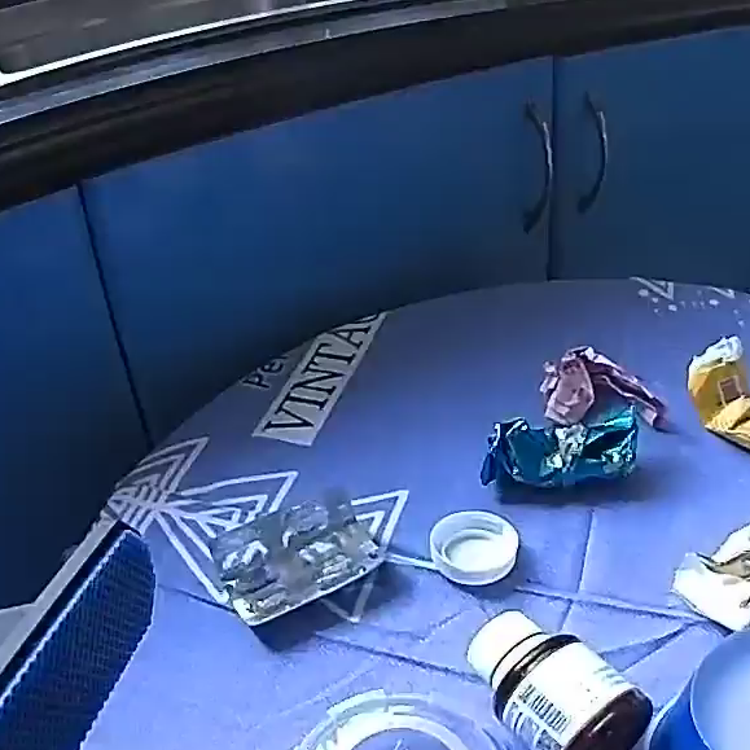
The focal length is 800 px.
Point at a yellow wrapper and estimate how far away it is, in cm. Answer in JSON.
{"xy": [745, 415], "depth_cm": 43.6}
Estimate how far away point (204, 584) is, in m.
0.34
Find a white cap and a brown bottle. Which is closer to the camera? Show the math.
White cap: pixel (473, 549), depth ≈ 36.7 cm
Brown bottle: pixel (561, 698), depth ≈ 25.9 cm
Compare the depths: 25.9 < 36.7
Answer: brown bottle
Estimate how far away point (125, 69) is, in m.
0.44
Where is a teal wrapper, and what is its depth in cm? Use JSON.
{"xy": [564, 455], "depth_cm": 39.4}
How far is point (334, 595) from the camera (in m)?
0.35
